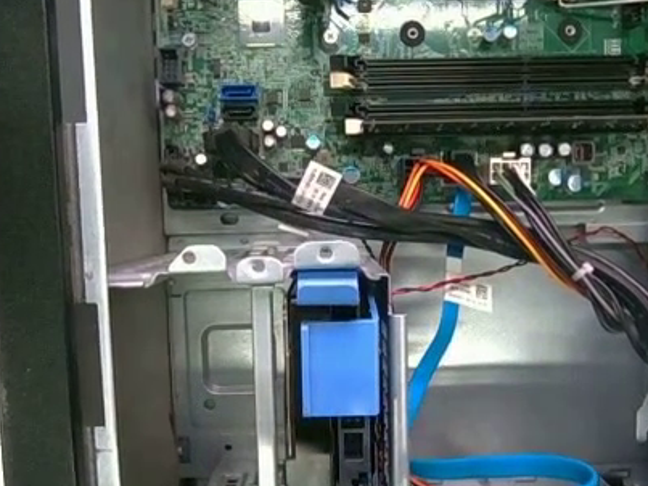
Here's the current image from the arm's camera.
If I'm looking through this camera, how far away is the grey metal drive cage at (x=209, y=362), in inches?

~12.9 inches

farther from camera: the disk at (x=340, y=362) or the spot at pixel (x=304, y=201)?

The spot at pixel (x=304, y=201)

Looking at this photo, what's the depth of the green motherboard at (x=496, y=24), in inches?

~12.0 inches

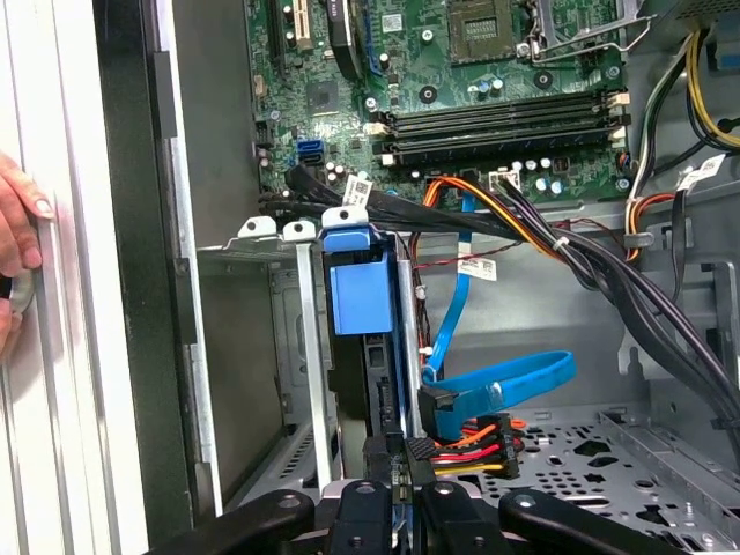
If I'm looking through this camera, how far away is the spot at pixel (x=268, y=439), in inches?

~11.3 inches

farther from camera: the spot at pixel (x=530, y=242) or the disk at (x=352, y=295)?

The spot at pixel (x=530, y=242)

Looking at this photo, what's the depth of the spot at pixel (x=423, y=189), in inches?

~12.0 inches

